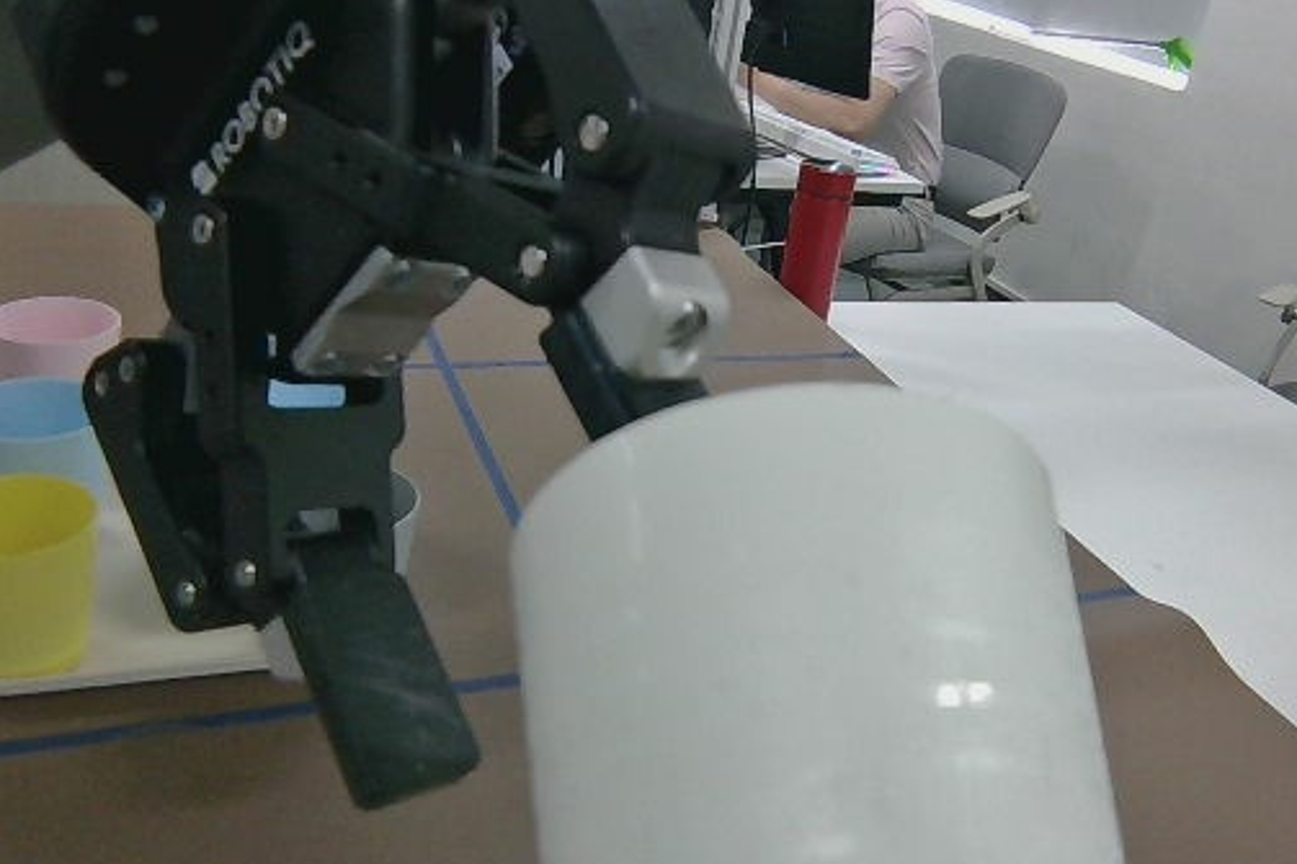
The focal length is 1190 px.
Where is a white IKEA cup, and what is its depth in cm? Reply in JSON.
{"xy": [823, 793], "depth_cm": 10.7}
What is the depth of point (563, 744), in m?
0.121
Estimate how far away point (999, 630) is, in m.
0.118
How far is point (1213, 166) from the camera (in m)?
3.091
